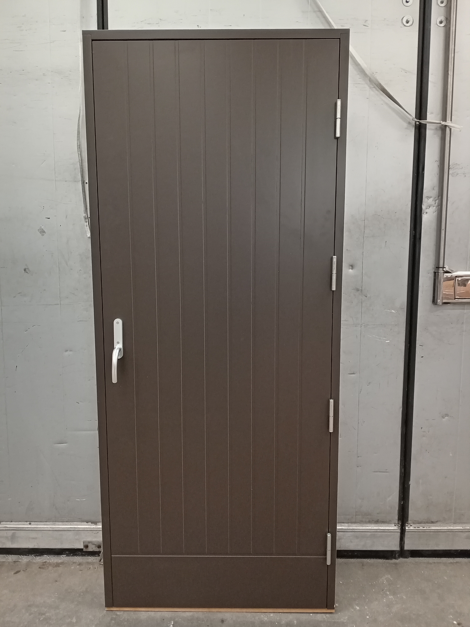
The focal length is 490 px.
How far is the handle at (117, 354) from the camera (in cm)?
171.5
